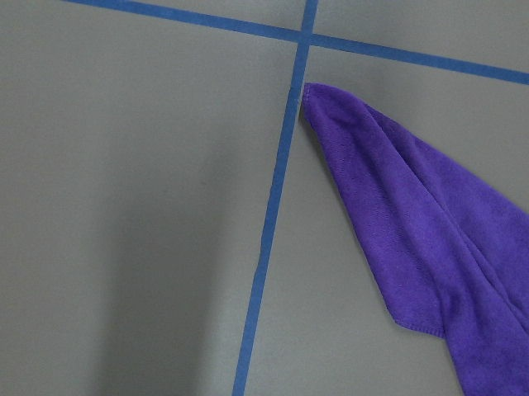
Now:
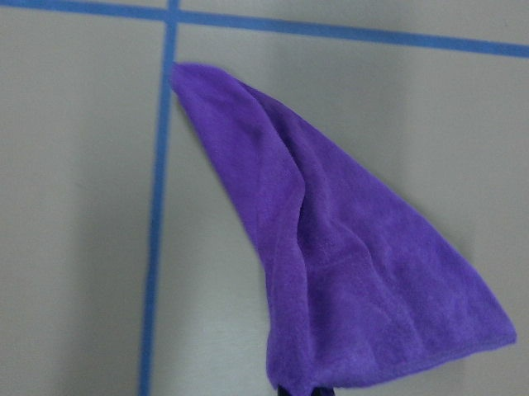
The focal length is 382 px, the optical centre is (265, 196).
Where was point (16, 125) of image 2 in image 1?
[152, 123]
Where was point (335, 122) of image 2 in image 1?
[442, 148]
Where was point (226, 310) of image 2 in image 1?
[327, 310]
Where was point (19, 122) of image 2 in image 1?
[155, 120]
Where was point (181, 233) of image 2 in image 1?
[292, 235]
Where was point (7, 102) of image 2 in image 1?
[146, 101]
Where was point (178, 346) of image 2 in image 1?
[280, 339]
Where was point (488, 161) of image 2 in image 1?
out of view
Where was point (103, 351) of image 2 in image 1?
[210, 338]
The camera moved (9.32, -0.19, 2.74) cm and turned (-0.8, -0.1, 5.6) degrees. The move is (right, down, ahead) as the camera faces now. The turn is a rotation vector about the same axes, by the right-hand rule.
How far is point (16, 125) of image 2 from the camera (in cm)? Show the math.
Match in image 1: (152, 123)
Lens distortion: small
With the camera's turn undone = (152, 123) rotated by (0.8, 0.1, -5.6) degrees = (146, 129)
Parallax in x = 146 − 16 = 130 px
Pixels from centre = 146 − 265 = -119 px
Depth = (focal length × move right − pixels from centre × move ahead) / parallax = (382 × 9.32 − (-119) × 2.74) / 130 = (3560.24 − (-326.06)) / 130 = 3886.3 / 130 = 29.9 cm
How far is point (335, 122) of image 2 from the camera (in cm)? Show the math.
Match in image 1: (442, 148)
Lens distortion: small
With the camera's turn undone = (442, 148) rotated by (0.8, 0.1, -5.6) degrees = (437, 125)
Parallax in x = 437 − 335 = 102 px
Pixels from centre = 437 − 265 = 172 px
Depth = (focal length × move right − pixels from centre × move ahead) / parallax = (382 × 9.32 − 172 × 2.74) / 102 = (3560.24 − 471.28) / 102 = 3088.96 / 102 = 30.3 cm
